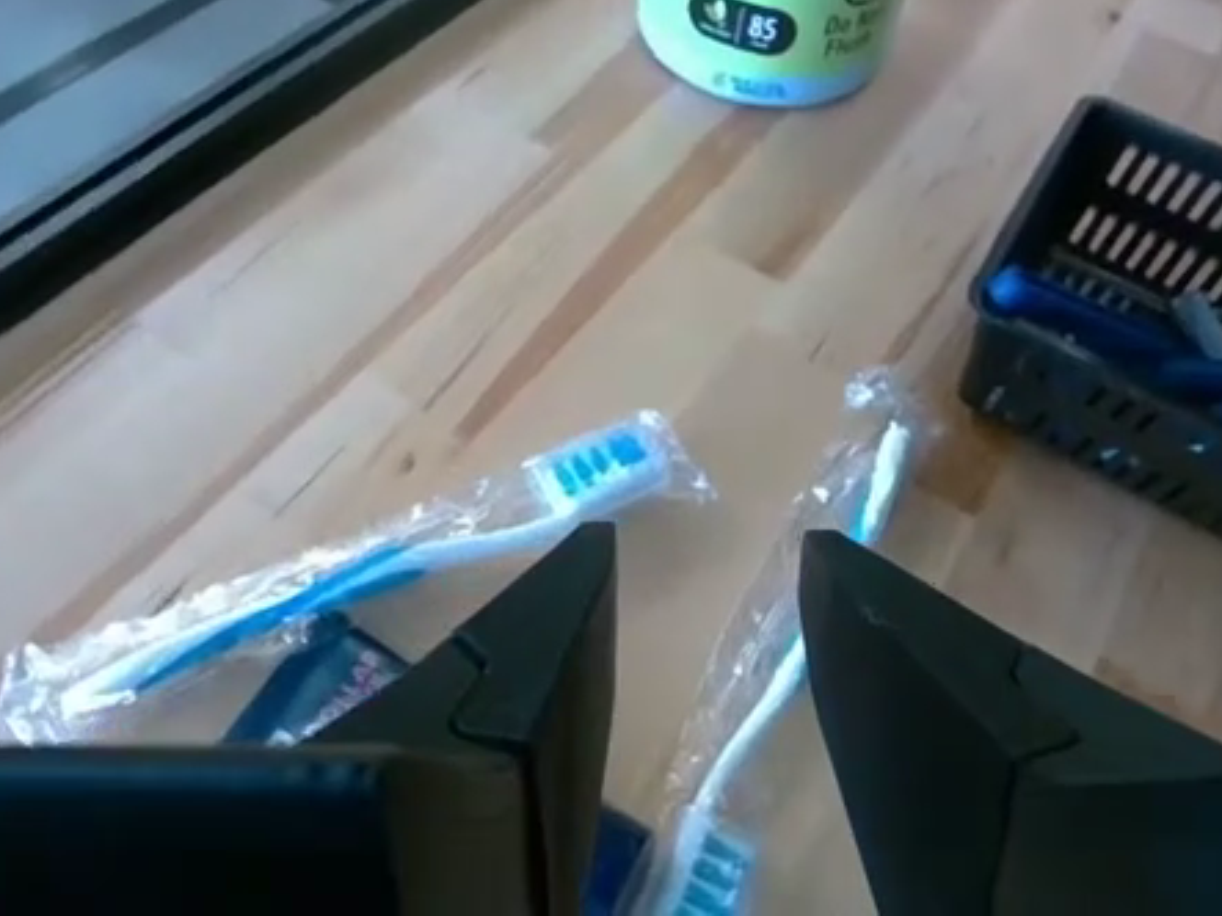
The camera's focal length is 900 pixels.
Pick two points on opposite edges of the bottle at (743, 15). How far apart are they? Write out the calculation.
Physical span ≈ 10.2 cm
Edges: (638, 15), (897, 15)
Span in the image = 897 − 638 = 259 px
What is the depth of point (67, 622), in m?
0.233
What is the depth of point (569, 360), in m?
0.289
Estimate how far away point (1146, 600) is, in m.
0.256
